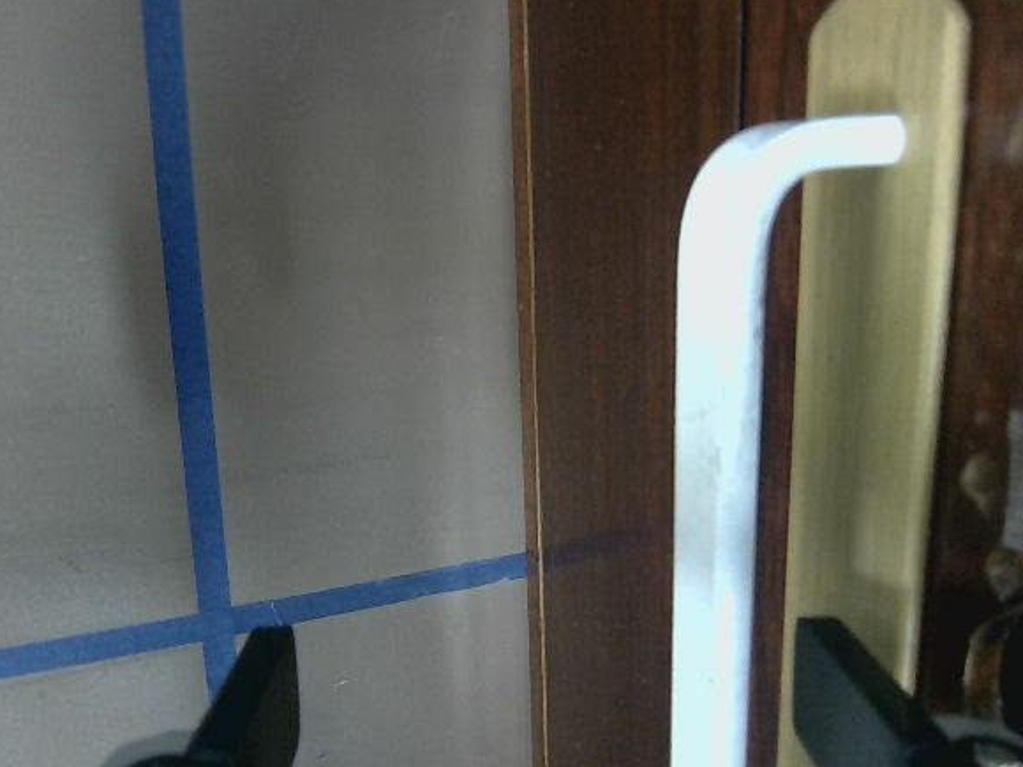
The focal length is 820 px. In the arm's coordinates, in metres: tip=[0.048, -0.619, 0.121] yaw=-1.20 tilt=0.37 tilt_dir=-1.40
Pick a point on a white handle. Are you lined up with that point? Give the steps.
White handle: at (743, 184)
Spot straight below the gripper: (381, 457)
Gap right in the image ≈ 0.016 m
Gap up in the image ≈ 0.086 m
Image right, in the arm's axes = (cos(yaw), sin(yaw)) = (cos(-1.20), sin(-1.20)) = (0.362, -0.932)
Image up, in the arm's axes = (-sin(yaw), cos(yaw)) = (0.932, 0.362)
Move = gap right × image right + gap up × image up = 0.016 × (0.362, -0.932) + 0.086 × (0.932, 0.362) = (0.086, 0.016) m
New position = tip + move = (0.048, -0.619) + (0.086, 0.016) = (0.134, -0.603) m
Length of the move = √(0.086² + 0.016²) = 0.087 m
Lined up (within 0.02 m)? 0.087 ≥ 0.02, so no
